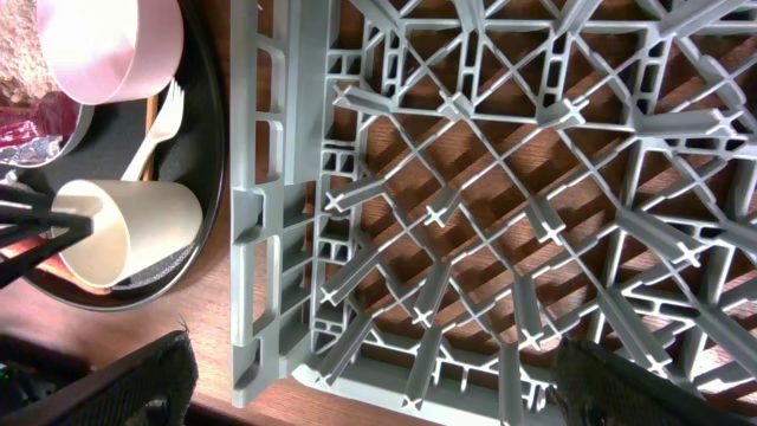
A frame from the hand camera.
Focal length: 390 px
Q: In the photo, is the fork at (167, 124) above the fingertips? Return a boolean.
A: True.
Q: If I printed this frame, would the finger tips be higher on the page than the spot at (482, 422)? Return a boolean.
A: True.
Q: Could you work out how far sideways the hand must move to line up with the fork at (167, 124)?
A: Maybe 17.7 centimetres to the left.
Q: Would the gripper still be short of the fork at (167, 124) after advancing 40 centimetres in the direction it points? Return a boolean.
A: false
